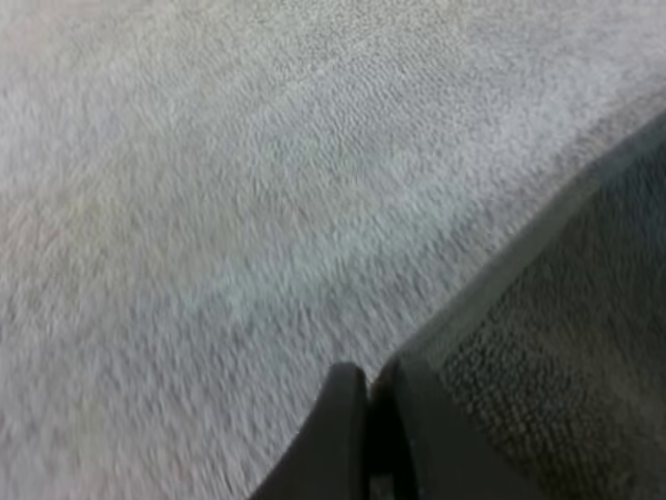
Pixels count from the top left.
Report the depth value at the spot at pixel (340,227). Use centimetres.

17.7 cm.

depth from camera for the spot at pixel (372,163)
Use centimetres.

I'd say 18.2 cm.

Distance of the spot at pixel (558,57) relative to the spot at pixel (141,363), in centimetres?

~14.9 cm

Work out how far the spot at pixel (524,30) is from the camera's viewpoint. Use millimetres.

About 195 mm from the camera.

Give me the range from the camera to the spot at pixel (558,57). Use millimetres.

Its depth is about 193 mm.

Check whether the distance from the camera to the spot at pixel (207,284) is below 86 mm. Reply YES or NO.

NO

